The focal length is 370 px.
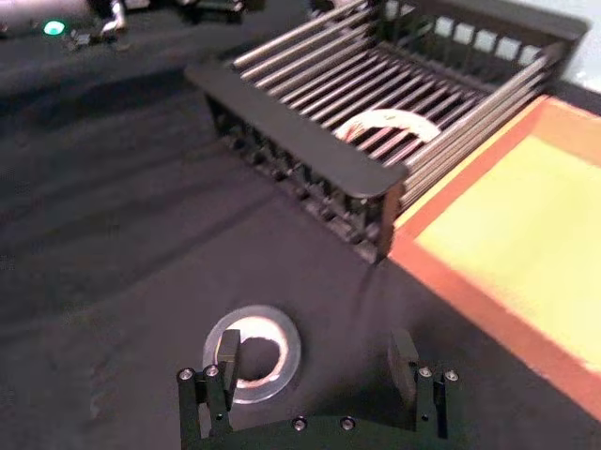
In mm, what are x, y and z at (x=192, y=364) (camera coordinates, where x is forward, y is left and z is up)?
(247, 74, -90)

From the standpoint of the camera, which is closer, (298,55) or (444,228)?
(444,228)

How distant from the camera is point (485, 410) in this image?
8.38 inches

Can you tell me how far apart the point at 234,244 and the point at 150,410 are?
0.132 meters

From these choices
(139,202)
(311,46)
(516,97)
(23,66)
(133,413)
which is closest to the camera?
(133,413)

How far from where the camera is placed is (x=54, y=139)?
41.8 cm

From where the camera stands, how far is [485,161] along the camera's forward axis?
0.998ft

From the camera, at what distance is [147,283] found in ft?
0.947

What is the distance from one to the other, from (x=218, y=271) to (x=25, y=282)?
0.532ft

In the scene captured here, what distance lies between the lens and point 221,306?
0.270m

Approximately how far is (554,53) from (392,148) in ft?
0.466

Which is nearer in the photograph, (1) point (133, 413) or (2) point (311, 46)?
(1) point (133, 413)

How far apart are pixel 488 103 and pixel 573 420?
0.205 m

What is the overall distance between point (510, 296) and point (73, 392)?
30.1cm

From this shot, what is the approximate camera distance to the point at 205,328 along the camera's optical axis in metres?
0.261

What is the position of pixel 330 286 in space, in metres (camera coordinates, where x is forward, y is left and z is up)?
(0.272, -0.020, -0.041)

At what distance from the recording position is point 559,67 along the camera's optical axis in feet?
0.994

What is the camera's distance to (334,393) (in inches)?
8.92

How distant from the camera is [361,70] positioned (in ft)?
1.402

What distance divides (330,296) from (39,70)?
0.542 m

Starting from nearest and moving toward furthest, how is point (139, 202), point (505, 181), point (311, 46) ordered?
point (505, 181) → point (139, 202) → point (311, 46)

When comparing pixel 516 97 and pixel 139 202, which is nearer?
pixel 516 97

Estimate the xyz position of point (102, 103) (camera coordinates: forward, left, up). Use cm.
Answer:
(45.4, 24.8, 15.8)
